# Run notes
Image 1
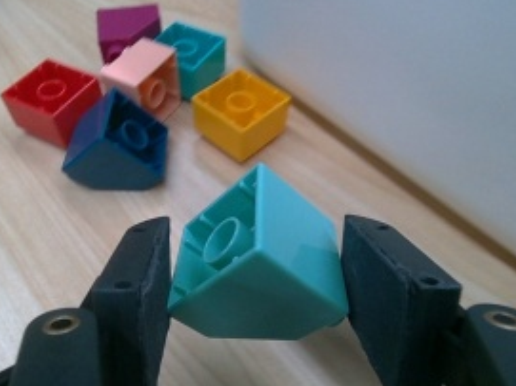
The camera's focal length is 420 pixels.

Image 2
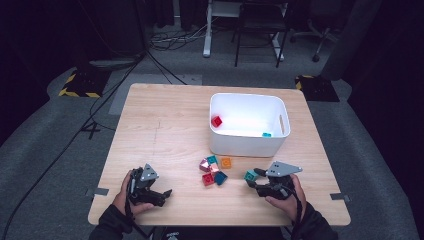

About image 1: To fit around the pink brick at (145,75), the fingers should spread 3.3 centimeters.
